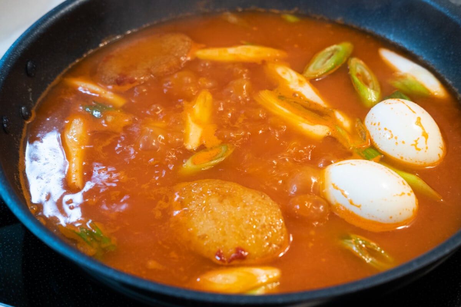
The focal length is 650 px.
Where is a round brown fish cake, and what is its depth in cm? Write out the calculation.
Pixel: (229, 221)
Endpoints: (173, 200), (288, 244)
Size in pixels = sqrt((288 - 173)**2 + (244 - 200)**2) = 123 px
True size ~ 6.5 cm
Depth = focal length * true size / size in pixels = 650 * 6.5 / 123 = 34.3 cm
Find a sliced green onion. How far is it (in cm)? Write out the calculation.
Pixel: (413, 72)
Endpoints: (378, 49), (445, 96)
Size in pixels = sqrt((445 - 378)**2 + (96 - 49)**2) = 82 px
True size ~ 5.6 cm
Depth = focal length * true size / size in pixels = 650 * 5.6 / 82 = 44.4 cm
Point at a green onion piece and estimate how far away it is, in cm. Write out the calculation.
Pixel: (417, 183)
Endpoints: (380, 162), (443, 200)
Size in pixels = sqrt((443 - 380)**2 + (200 - 162)**2) = 74 px
True size ~ 4.1 cm
Depth = focal length * true size / size in pixels = 650 * 4.1 / 74 = 36.0 cm
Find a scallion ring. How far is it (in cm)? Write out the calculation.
Pixel: (327, 60)
Endpoints: (304, 76), (352, 44)
Size in pixels = sqrt((352 - 304)**2 + (76 - 44)**2) = 58 px
True size ~ 4.1 cm
Depth = focal length * true size / size in pixels = 650 * 4.1 / 58 = 45.9 cm
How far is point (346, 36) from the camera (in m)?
0.49
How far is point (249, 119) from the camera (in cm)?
41.3
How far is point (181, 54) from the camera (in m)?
0.47
